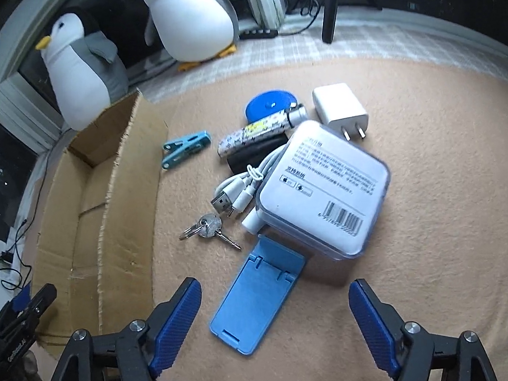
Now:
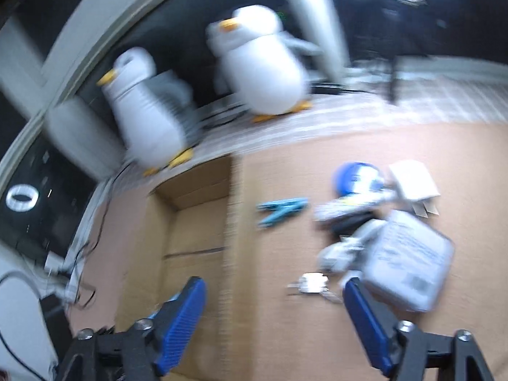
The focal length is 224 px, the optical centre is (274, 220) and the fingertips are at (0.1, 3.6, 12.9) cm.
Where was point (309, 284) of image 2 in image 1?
[206, 227]
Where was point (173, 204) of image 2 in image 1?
[89, 160]
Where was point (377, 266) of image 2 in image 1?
[281, 192]
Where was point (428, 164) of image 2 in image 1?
[362, 91]
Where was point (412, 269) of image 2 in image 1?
[333, 197]
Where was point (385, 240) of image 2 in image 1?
[293, 158]
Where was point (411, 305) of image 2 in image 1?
[336, 248]
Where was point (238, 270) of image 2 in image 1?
[117, 206]
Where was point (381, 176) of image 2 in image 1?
[299, 102]
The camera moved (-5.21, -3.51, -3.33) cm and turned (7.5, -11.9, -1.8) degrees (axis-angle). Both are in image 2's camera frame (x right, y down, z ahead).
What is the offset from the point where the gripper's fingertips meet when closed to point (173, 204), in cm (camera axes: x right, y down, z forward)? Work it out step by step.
In image 1: (89, 160)
Lens distortion: too large to triangulate
Depth ≈ 33.0 cm
Right of the camera ≈ -15.9 cm
Down from the camera ≈ -2.5 cm
Offset = (right, down, depth) - fingertips = (-15.9, -2.5, 33.0) - (0.1, 3.6, 12.9) = (-16.0, -6.1, 20.1) cm
Would closing now pinch that exact spot? no
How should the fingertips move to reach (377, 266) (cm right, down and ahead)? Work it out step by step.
In image 1: (281, 192)
Lens distortion: too large to triangulate
Depth ≈ 15.4 cm
Right of the camera ≈ 7.8 cm
Down from the camera ≈ 3.5 cm
Offset = (right, down, depth) - fingertips = (7.8, 3.5, 15.4) - (0.1, 3.6, 12.9) = (7.7, -0.1, 2.5) cm
Would closing now pinch that exact spot? no
